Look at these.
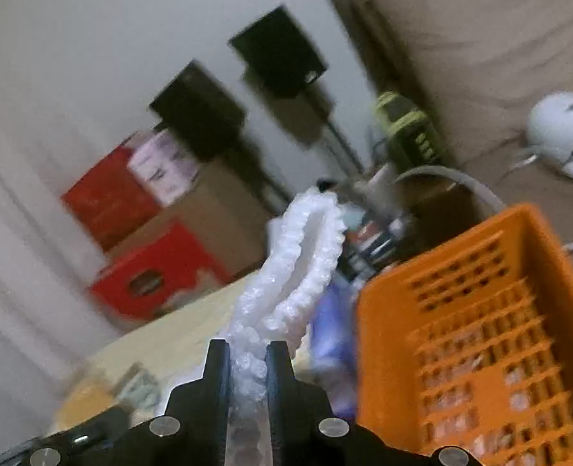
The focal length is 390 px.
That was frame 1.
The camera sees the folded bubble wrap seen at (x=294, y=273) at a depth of 13.6 cm.
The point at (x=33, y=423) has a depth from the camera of 71.5 cm.
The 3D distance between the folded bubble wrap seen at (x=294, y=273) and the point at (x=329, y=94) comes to 113.4 cm.
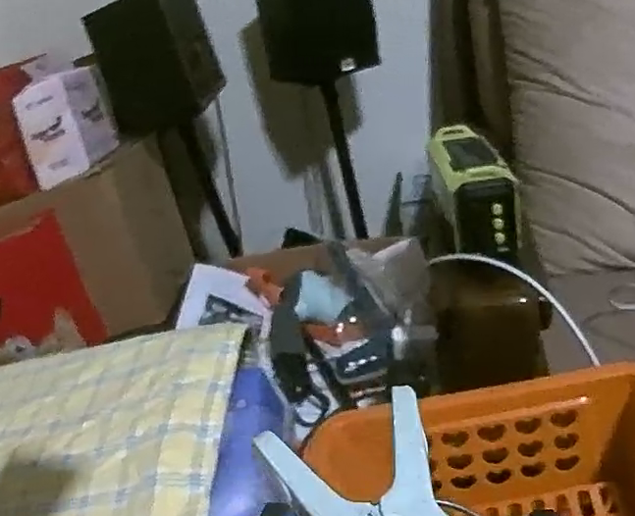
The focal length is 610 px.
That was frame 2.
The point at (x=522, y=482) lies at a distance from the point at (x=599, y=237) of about 47.5 cm.
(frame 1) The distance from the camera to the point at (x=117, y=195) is 95.6 cm.
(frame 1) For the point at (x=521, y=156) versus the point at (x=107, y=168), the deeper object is the point at (x=107, y=168).
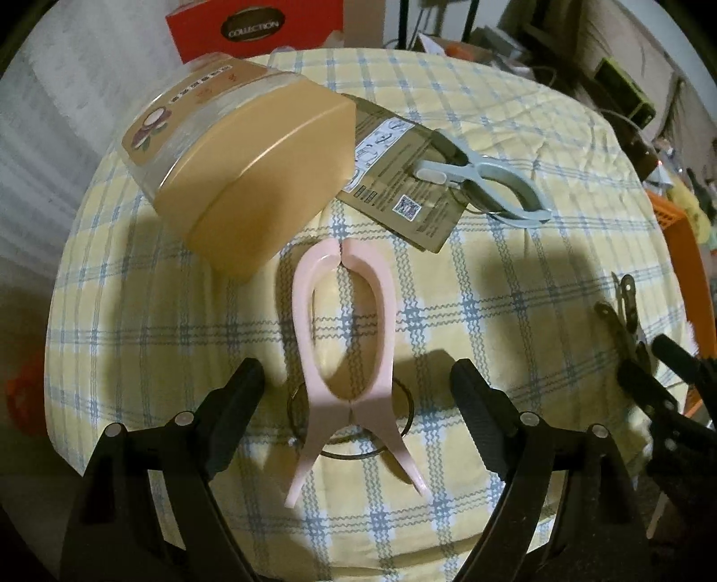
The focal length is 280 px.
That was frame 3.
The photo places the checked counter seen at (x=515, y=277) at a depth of 13.0 cm.
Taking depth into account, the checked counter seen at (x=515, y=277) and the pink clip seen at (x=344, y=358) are 9.8 cm apart.
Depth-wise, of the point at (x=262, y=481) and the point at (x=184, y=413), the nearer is the point at (x=184, y=413).
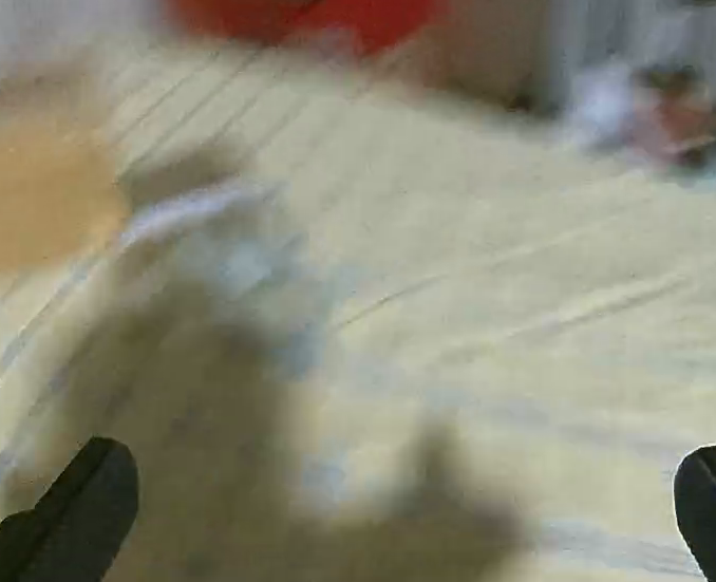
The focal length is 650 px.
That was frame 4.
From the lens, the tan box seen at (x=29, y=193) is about 25.8 cm away.
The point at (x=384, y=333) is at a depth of 25.8 cm.
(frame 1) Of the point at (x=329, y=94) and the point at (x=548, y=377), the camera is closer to the point at (x=548, y=377).
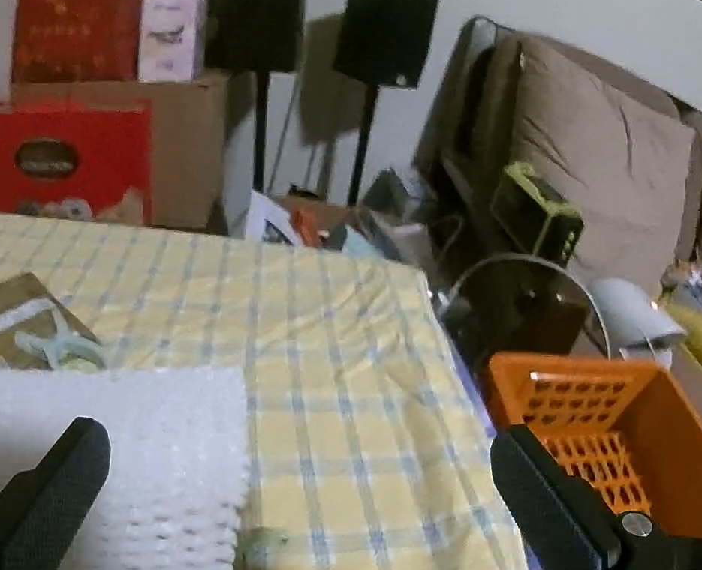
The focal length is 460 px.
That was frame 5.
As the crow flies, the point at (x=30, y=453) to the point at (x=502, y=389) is 34.2 cm.
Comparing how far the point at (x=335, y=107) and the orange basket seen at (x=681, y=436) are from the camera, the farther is the point at (x=335, y=107).
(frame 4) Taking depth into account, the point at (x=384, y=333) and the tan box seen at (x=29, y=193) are 16.6 cm apart.
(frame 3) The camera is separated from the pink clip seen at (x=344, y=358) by 11.7 cm.
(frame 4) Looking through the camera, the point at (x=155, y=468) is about 21.2 cm away.
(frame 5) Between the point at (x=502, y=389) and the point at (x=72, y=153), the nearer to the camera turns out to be the point at (x=502, y=389).
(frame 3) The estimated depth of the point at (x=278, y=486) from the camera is 9.7 cm.
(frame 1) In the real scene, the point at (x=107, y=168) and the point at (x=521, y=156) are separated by 97.5 cm, point to point.
